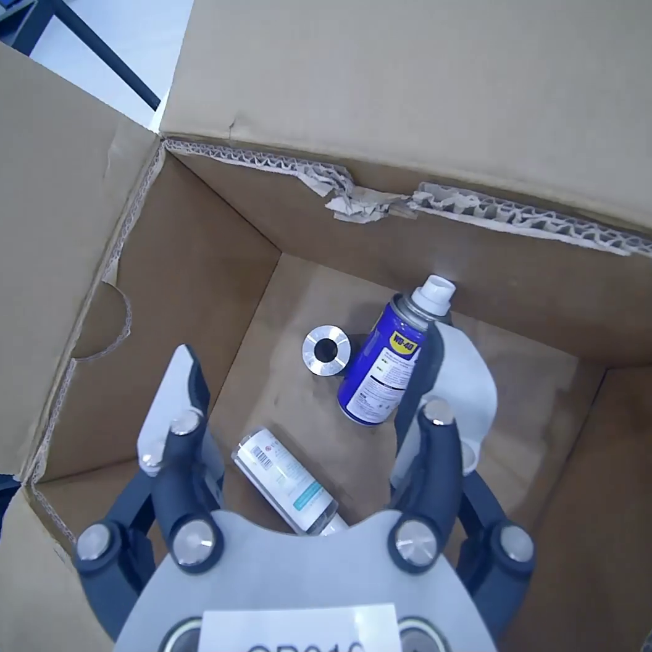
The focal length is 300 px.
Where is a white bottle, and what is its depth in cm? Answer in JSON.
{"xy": [286, 483], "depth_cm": 23.2}
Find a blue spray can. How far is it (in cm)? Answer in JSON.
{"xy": [384, 365], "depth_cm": 19.8}
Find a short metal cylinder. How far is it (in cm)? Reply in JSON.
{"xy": [326, 350], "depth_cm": 25.6}
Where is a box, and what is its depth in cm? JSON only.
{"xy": [428, 81], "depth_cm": 11.3}
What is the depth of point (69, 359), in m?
0.182
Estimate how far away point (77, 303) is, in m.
0.179
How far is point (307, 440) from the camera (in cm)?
27.9
